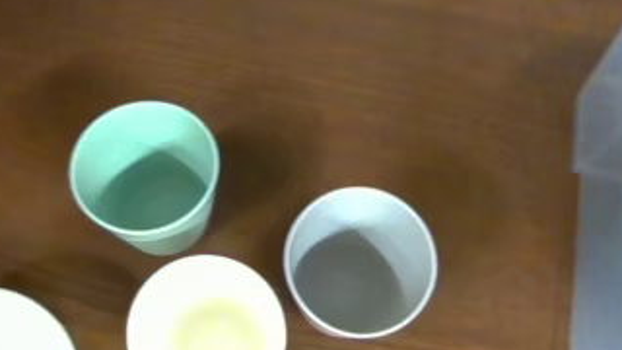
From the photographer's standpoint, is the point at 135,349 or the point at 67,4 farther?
the point at 67,4

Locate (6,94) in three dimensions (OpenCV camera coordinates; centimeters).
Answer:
(-21.6, -5.7, 43.7)

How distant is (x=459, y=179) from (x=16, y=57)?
0.326 metres

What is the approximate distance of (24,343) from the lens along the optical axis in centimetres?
35.6

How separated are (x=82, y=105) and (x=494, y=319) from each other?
311 millimetres

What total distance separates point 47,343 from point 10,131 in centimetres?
15.8

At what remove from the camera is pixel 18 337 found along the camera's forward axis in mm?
355

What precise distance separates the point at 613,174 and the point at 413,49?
16.9 cm

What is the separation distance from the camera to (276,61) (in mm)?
460

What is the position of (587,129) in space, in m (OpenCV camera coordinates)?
(0.179, -0.029, 0.424)

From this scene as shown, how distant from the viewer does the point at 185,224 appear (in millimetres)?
329

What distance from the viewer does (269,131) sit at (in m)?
0.438

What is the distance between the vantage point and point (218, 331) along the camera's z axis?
375mm

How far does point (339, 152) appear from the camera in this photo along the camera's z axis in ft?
1.429

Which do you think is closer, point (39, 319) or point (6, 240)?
point (39, 319)

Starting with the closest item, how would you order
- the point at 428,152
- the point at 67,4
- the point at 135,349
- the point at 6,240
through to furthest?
the point at 135,349
the point at 6,240
the point at 428,152
the point at 67,4

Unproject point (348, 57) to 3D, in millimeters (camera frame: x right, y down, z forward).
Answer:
(26, -84, 465)

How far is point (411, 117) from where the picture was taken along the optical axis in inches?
17.68

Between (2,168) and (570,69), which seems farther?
(570,69)

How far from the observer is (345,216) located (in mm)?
359

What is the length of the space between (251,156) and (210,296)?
111 mm

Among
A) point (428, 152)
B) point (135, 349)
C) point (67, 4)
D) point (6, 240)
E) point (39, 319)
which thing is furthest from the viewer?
point (67, 4)

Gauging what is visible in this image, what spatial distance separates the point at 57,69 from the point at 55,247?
0.442 feet
